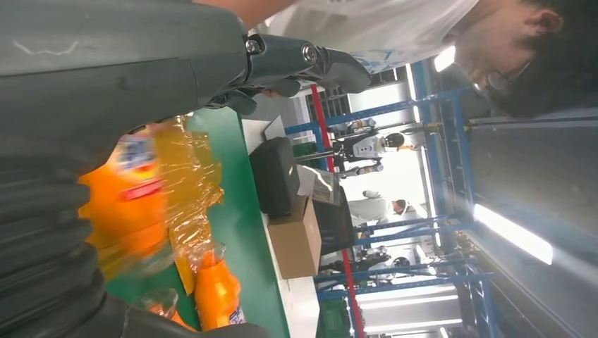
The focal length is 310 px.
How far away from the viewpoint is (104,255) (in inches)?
14.11

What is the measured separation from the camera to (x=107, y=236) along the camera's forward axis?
0.368m
